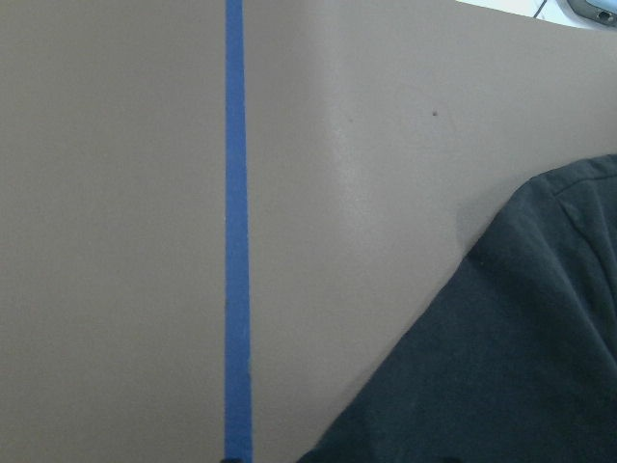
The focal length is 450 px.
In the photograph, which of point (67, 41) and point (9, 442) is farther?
point (67, 41)

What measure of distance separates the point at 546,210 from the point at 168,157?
203 millimetres

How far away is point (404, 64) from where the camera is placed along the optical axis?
0.941ft

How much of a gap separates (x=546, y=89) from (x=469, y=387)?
0.754ft

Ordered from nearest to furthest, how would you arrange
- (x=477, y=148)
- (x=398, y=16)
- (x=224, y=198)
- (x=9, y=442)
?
(x=9, y=442), (x=224, y=198), (x=477, y=148), (x=398, y=16)

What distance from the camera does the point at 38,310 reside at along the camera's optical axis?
0.166 m

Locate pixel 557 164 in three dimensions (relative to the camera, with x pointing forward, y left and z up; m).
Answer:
(0.284, -0.158, 0.044)

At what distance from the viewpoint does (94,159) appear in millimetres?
199

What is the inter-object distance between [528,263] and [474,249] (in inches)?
1.03

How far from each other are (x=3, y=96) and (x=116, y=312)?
0.377 ft

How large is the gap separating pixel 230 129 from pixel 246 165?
22 mm

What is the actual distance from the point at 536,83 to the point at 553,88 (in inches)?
0.57

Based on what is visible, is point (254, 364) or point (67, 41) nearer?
point (254, 364)

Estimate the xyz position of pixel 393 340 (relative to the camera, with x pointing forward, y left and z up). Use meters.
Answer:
(0.199, -0.038, -0.047)

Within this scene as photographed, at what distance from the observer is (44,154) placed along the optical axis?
19.4cm

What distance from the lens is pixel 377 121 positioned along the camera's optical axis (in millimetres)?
257

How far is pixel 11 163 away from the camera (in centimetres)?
18.8

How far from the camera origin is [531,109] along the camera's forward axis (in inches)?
11.87

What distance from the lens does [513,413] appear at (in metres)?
0.196

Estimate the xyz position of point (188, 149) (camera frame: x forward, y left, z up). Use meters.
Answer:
(0.214, 0.058, 0.040)

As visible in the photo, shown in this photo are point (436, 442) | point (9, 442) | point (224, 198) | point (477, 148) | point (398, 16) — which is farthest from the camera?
point (398, 16)

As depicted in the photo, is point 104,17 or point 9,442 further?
point 104,17

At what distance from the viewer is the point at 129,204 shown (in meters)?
0.194
